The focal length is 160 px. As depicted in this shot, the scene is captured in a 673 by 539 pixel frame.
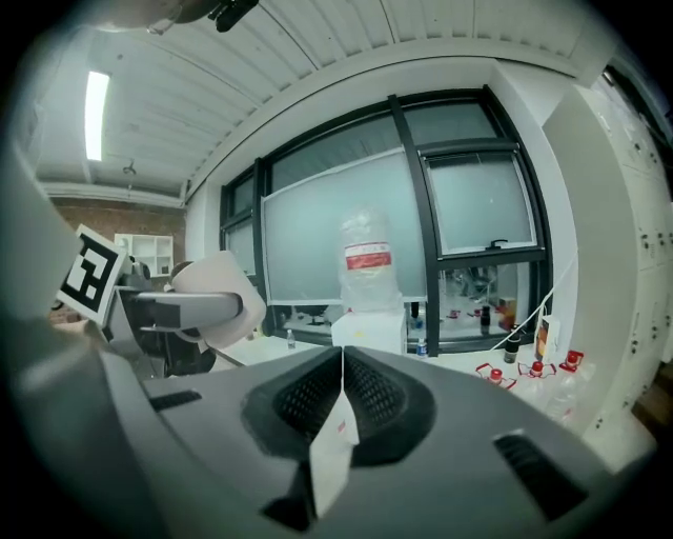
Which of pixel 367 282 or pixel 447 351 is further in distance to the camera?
pixel 447 351

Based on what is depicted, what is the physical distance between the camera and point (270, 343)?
4.785 ft

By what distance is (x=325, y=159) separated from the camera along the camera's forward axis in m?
1.408

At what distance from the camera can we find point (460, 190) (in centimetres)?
91.6

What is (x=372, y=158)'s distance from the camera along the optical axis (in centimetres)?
115.2

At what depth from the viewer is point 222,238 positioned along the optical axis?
6.562ft

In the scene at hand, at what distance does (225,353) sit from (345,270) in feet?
5.044

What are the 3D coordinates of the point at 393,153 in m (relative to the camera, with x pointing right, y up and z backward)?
(0.422, 0.915, -1.080)

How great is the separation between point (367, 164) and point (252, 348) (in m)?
1.979

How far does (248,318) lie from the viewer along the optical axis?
148 millimetres

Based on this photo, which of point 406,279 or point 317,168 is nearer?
point 406,279

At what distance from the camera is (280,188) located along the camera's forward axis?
167.3cm

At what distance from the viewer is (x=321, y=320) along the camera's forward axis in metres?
1.508

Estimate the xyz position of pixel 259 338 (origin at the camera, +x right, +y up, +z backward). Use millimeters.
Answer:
(-909, -786, -1583)

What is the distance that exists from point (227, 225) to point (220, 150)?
103.4cm

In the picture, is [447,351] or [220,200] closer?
[447,351]

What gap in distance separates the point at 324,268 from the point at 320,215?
479 mm

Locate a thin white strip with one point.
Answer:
(334, 443)

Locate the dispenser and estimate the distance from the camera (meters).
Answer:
(368, 327), 0.590 meters
